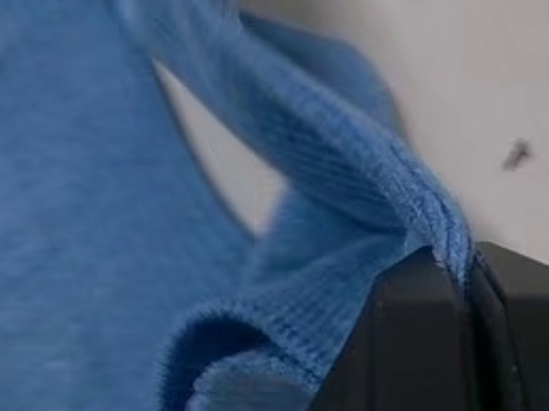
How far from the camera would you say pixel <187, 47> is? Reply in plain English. From where the picture was taken, pixel <187, 47> is about 6.3 inches away.
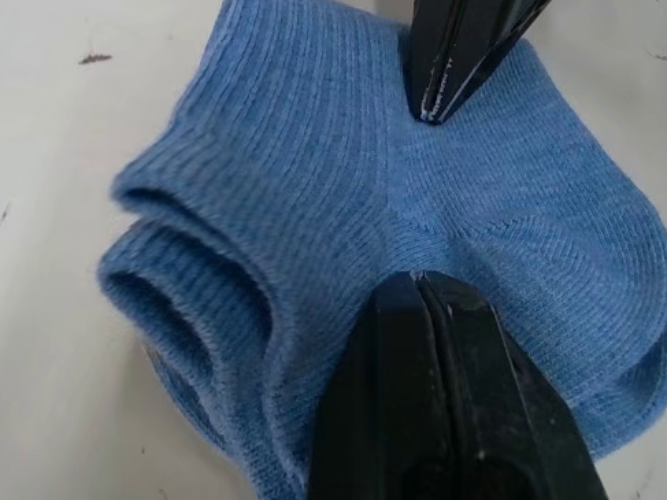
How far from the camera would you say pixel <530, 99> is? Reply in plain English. From where the picture was taken, pixel <530, 99> is about 4.8 inches away.
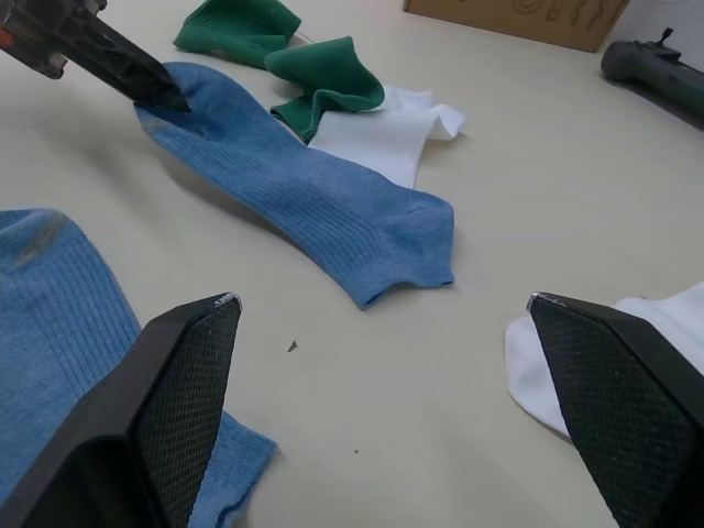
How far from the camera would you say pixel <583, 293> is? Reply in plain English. From where the picture was taken, pixel <583, 293> is about 10.1 inches away.
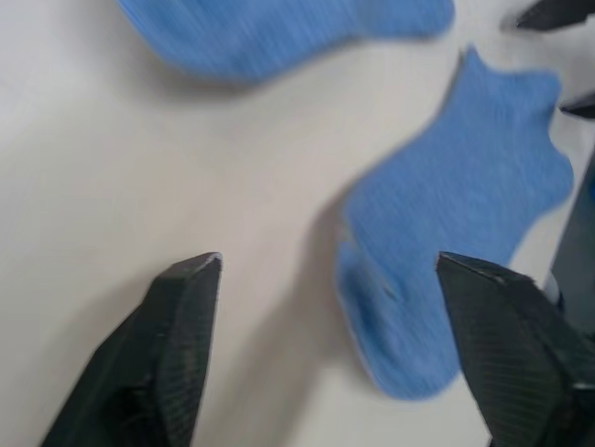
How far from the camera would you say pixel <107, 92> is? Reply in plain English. From where the picture was taken, pixel <107, 92> is about 4.4 inches away.
